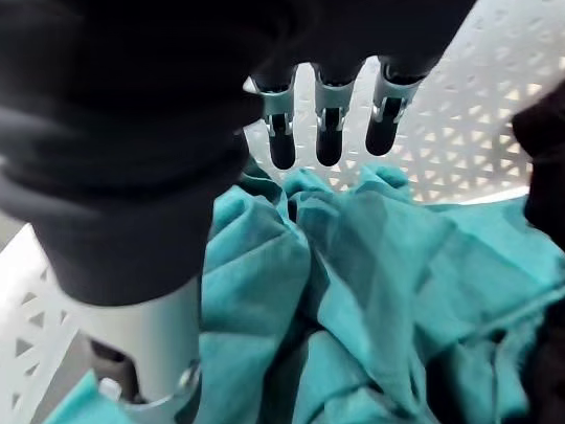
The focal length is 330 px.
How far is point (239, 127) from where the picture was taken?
6.5 centimetres

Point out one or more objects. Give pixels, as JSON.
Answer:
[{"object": "crumpled teal cloth", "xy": [375, 294]}]

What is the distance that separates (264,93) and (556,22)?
0.20 metres

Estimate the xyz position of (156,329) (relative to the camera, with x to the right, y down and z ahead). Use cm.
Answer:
(-3.1, 2.8, 7.9)

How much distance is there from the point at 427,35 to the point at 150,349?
0.338ft

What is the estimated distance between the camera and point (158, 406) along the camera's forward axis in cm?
9.3

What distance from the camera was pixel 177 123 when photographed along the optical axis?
0.05 meters

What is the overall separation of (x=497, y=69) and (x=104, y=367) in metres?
0.28

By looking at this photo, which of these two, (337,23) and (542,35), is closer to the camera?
(337,23)

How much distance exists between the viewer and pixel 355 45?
3.14 inches

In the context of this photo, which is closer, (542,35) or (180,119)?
(180,119)

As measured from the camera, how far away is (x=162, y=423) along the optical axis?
0.10 meters

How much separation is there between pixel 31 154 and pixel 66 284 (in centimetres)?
3.2

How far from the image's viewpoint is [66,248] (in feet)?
0.20

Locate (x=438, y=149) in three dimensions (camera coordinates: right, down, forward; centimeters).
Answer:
(12.4, -5.0, 26.7)

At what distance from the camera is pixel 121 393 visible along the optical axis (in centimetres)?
8.8

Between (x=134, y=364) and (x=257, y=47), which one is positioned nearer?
(x=257, y=47)

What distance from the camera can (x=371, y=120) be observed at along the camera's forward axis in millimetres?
158
